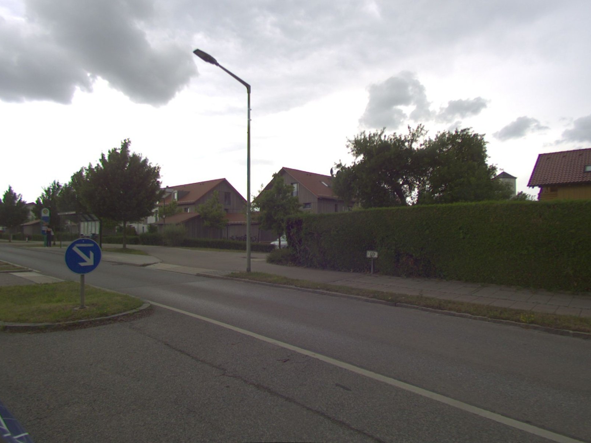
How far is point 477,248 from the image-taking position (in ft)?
31.1

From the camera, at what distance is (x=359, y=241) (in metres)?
11.9

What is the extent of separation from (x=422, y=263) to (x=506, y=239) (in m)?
2.37

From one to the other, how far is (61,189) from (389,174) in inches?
1110

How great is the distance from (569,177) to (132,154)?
3018cm

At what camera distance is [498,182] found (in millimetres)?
16927

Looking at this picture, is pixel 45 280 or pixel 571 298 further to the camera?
pixel 45 280

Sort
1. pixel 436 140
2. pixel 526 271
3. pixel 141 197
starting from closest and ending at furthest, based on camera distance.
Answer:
pixel 526 271
pixel 436 140
pixel 141 197

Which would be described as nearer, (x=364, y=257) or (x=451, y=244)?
(x=451, y=244)

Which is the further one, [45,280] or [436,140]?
[436,140]

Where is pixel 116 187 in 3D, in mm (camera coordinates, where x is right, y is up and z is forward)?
(-10838, 2007, 21872)

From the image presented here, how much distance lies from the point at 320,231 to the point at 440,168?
659cm

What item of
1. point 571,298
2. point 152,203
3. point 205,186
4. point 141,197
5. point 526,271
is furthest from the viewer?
point 205,186

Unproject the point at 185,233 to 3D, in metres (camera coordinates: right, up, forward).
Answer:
(-9.15, -1.00, 30.29)

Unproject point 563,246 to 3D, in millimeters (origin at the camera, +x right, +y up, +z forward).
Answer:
(5837, -525, 8265)

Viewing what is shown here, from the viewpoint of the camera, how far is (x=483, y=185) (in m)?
14.4

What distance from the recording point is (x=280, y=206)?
23.7m

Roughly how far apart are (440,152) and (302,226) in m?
7.61

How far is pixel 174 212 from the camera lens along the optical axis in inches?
1551

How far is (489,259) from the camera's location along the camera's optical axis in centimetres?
938

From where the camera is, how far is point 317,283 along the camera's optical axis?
409 inches

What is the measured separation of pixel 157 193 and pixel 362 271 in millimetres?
17146

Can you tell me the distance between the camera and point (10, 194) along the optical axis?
4933 cm
